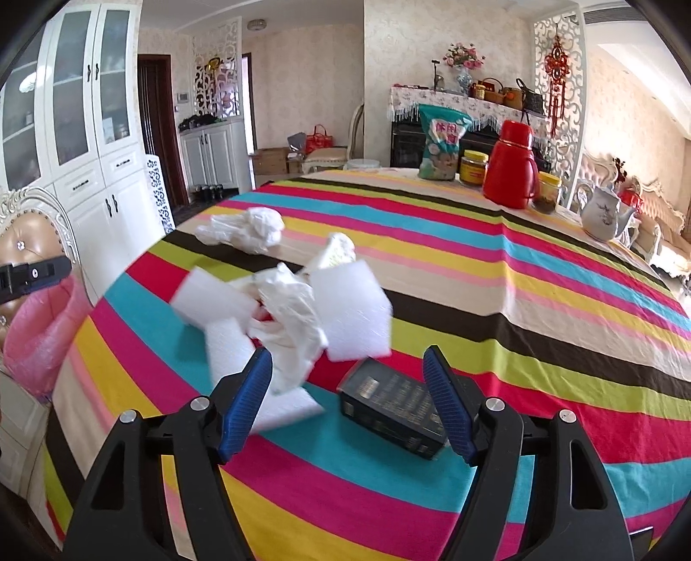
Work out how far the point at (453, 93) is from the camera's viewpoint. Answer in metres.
1.762
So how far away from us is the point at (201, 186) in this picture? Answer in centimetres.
289.0
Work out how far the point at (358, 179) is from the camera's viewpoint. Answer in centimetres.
71.2
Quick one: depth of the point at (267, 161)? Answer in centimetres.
365.0
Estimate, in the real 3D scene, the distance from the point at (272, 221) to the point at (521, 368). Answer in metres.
0.369
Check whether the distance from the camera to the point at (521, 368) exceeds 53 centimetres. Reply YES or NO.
NO
